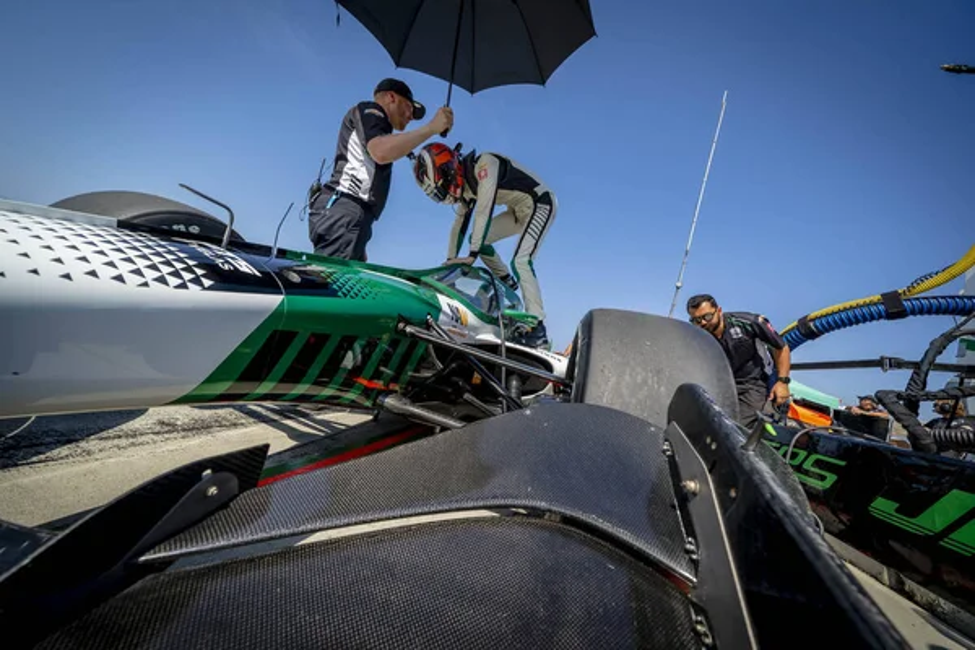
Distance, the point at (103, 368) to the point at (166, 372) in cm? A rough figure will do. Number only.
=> 12
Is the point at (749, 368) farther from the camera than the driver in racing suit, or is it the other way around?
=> point at (749, 368)
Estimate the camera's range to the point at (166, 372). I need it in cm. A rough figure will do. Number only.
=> 121
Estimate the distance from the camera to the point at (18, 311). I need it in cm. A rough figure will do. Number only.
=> 102
